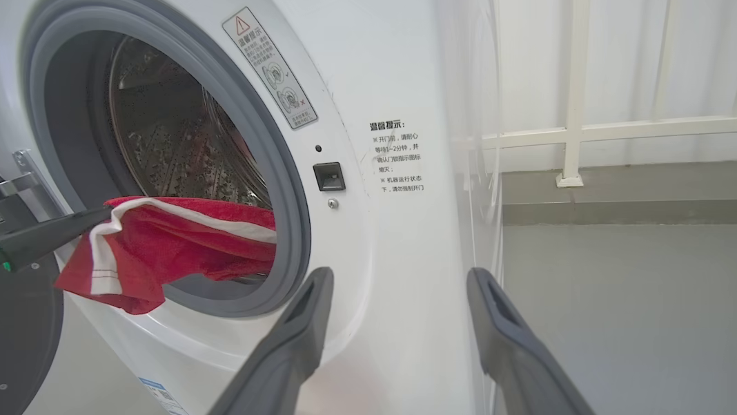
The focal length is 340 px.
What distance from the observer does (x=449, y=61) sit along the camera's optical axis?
0.630ft

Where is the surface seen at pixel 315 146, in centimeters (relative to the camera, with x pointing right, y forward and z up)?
(-3.9, 25.6, 4.5)

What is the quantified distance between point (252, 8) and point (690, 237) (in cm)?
102.0

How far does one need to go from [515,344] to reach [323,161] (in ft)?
0.704

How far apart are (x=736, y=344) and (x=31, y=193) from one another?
1.064 m

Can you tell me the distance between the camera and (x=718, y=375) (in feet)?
1.519

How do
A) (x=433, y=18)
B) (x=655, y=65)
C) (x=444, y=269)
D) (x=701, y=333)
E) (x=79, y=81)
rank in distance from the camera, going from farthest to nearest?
(x=655, y=65), (x=701, y=333), (x=79, y=81), (x=444, y=269), (x=433, y=18)

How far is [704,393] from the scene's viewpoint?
1.463ft

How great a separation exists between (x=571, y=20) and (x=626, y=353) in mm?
734

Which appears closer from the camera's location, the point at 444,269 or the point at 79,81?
the point at 444,269

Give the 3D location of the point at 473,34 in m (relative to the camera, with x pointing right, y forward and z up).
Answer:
(0.083, 0.265, 0.137)

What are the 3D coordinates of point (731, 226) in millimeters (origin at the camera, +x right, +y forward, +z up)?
(890, 738, -43)

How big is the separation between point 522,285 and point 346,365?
0.566m

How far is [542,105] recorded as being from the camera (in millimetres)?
881

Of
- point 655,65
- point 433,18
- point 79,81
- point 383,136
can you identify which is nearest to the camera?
point 433,18

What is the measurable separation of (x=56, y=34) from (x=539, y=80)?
0.924m

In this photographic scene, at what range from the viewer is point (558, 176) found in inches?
38.42

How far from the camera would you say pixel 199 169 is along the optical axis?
2.138 feet

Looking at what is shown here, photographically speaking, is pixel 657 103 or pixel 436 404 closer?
pixel 436 404

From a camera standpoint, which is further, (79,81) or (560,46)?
(560,46)

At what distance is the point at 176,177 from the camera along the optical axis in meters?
0.609

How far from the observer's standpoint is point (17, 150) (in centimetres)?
40.7

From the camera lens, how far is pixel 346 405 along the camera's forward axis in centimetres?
37.3
